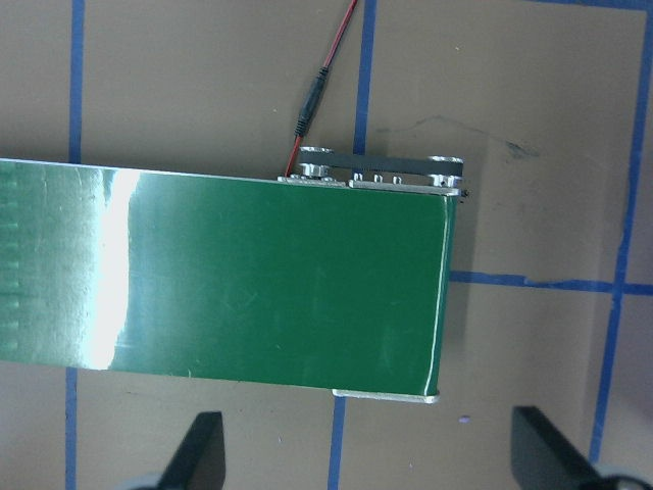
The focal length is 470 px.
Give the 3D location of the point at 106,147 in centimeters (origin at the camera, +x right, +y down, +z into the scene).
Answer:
(-19.4, -8.1, 40.3)

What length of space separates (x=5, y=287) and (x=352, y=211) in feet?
0.859

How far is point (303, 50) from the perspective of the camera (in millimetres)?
395

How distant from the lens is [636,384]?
0.429 metres

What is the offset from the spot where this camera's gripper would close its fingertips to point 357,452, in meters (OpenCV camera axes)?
(0.012, 0.135, 0.276)

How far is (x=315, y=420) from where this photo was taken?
1.419 ft

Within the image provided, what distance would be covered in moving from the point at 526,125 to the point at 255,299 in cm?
27.0

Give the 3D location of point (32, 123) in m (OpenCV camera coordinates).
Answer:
(-0.257, -0.102, 0.401)

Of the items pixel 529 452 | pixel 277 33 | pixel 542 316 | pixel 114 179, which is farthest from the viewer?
pixel 542 316

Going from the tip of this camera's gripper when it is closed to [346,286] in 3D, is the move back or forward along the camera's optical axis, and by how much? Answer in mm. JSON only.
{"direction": "forward", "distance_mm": 188}

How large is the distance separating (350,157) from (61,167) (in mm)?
208

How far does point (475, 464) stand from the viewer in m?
0.437

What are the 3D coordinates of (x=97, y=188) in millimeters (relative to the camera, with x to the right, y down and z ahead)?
(-169, -39, 338)

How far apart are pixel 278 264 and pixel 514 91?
0.814 feet

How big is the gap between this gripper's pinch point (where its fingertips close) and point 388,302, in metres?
0.192

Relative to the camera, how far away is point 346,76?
39.7 centimetres

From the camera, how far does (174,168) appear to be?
40.6cm

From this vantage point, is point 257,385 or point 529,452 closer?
point 529,452

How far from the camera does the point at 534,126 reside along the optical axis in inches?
15.85

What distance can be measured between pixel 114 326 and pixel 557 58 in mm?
415

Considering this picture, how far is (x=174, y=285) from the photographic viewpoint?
0.346 metres

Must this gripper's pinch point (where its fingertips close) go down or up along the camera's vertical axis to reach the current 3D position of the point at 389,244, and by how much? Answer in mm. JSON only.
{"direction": "up", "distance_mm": 58}

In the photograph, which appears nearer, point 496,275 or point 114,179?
point 114,179

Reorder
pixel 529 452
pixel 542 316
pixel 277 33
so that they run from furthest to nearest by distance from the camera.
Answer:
pixel 542 316 > pixel 277 33 > pixel 529 452

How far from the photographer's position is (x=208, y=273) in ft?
1.134

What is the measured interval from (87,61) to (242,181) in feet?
0.615
